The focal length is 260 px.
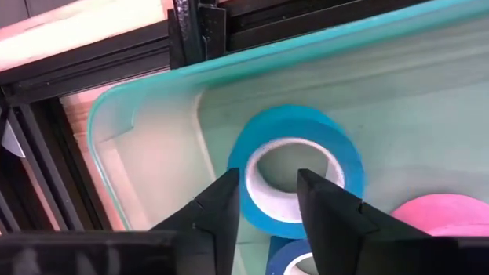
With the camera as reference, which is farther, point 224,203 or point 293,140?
point 293,140

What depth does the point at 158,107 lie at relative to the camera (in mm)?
145

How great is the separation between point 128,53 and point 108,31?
16 mm

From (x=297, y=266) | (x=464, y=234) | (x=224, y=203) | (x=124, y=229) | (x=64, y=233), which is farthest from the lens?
(x=124, y=229)

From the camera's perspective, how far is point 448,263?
35 millimetres

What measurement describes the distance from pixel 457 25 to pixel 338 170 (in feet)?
0.25

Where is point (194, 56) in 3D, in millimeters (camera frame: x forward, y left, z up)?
(102, 20, 32)

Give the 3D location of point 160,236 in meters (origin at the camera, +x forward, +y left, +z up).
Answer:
(0.036, 0.012, -0.014)

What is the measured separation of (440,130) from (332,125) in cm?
5.6

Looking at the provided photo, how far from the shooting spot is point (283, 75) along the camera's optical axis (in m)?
0.12

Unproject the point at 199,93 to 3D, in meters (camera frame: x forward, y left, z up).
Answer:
(0.137, 0.024, 0.024)

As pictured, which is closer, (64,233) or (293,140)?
(64,233)

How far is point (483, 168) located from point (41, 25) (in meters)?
0.24

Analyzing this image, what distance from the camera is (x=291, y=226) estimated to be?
0.12 m

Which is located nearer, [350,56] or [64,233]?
[64,233]

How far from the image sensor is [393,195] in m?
0.13

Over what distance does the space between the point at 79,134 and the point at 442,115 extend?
0.20m

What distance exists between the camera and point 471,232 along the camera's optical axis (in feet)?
0.34

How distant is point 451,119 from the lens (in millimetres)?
115

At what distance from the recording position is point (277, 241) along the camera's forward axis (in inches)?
5.34

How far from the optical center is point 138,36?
0.12m

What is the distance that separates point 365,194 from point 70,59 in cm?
17.1

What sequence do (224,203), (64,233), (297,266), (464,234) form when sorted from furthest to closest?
(297,266) → (464,234) → (224,203) → (64,233)
